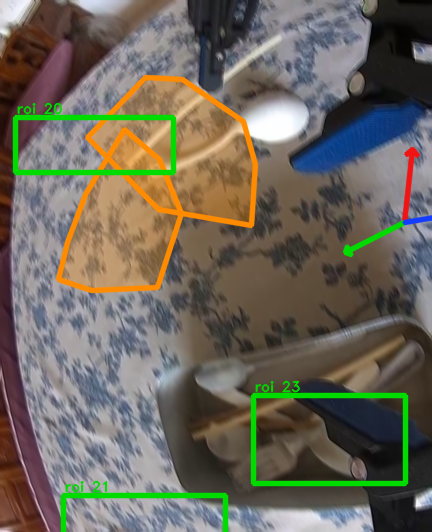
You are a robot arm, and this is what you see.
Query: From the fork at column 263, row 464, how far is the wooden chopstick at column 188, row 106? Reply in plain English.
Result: The distance of the fork at column 263, row 464 from the wooden chopstick at column 188, row 106 is about 35.9 cm.
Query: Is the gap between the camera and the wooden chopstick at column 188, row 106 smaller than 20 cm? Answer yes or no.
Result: no
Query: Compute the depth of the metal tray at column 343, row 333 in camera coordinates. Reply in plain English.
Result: Relative to the camera, the metal tray at column 343, row 333 sits at a depth of 16.3 cm.
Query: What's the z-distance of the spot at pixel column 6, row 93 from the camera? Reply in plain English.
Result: The depth of the spot at pixel column 6, row 93 is 105.2 cm.
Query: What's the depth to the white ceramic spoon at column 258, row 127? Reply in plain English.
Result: The range from the camera to the white ceramic spoon at column 258, row 127 is 23.9 cm.
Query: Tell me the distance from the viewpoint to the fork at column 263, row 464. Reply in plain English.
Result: The camera is separated from the fork at column 263, row 464 by 20.8 cm.
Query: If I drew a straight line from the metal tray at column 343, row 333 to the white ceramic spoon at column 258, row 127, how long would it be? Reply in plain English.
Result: The metal tray at column 343, row 333 and the white ceramic spoon at column 258, row 127 are 17.8 cm apart.
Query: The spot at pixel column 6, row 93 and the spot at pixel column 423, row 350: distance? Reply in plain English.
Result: As the crow flies, the spot at pixel column 6, row 93 to the spot at pixel column 423, row 350 is 172.2 cm.
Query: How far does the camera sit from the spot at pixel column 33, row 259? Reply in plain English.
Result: The photo places the spot at pixel column 33, row 259 at a depth of 49.7 cm.
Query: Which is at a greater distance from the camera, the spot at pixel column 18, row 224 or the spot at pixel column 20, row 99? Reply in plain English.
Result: Comparing how far the spot at pixel column 18, row 224 and the spot at pixel column 20, row 99 are from the camera, the farther is the spot at pixel column 20, row 99.
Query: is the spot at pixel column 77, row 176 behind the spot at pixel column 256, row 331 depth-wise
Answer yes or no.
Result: yes
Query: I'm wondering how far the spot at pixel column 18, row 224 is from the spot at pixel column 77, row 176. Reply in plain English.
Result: The distance of the spot at pixel column 77, row 176 from the spot at pixel column 18, row 224 is about 25.5 cm.
